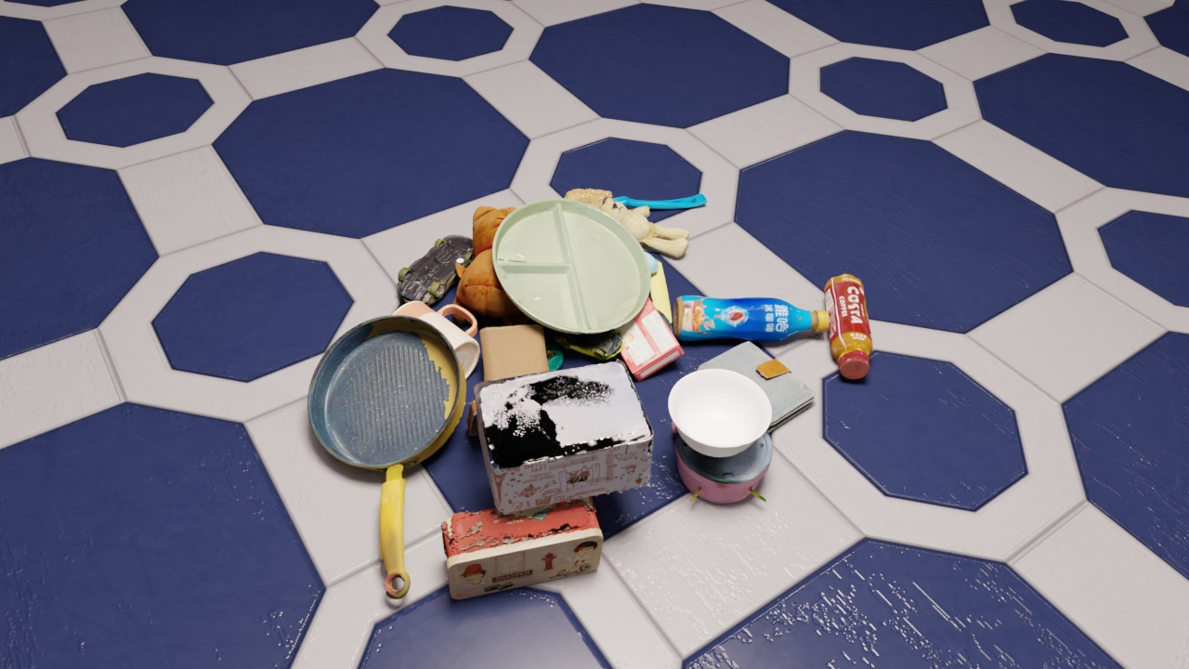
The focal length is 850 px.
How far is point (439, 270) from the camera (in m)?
1.26
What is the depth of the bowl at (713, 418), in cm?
100.0
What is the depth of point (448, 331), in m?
1.11
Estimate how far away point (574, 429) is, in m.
0.91
